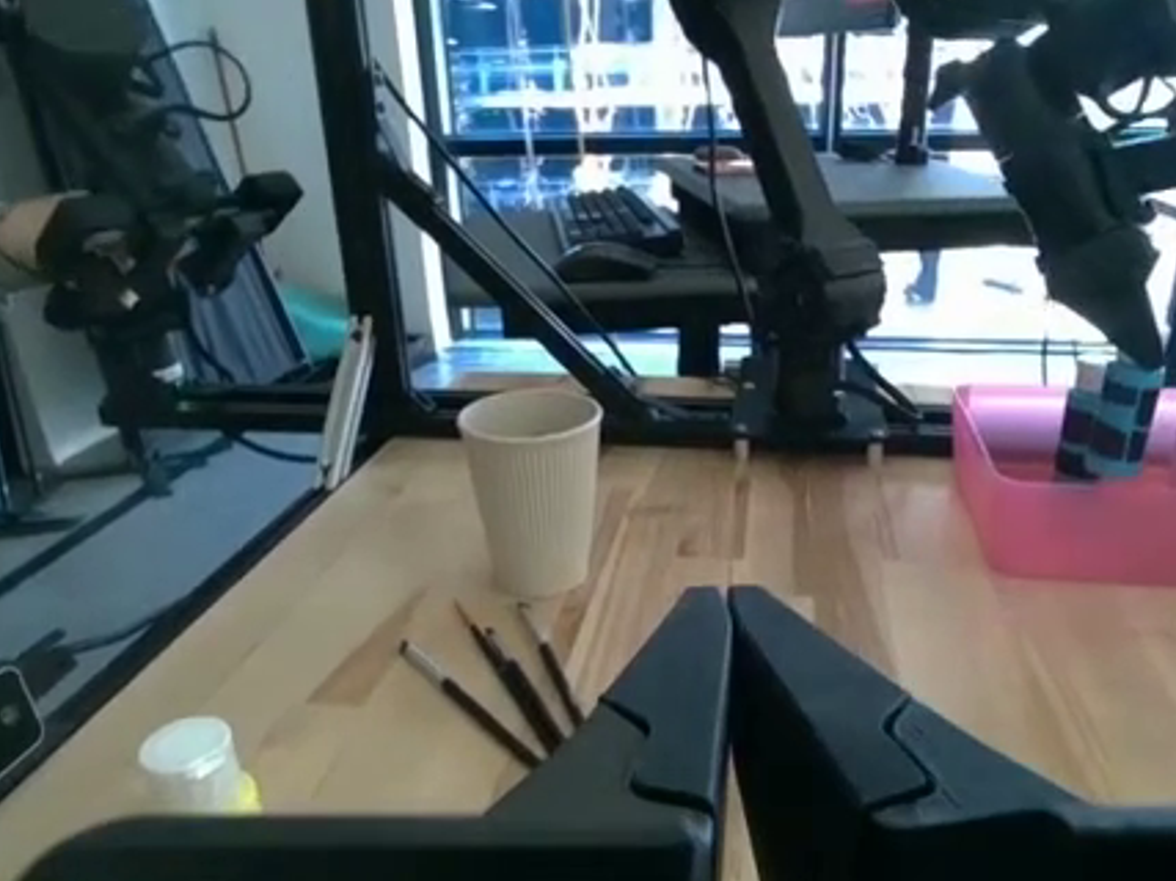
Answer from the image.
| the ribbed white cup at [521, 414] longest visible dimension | 12 centimetres |
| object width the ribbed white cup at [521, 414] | 7 centimetres |
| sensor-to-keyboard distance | 125 centimetres |
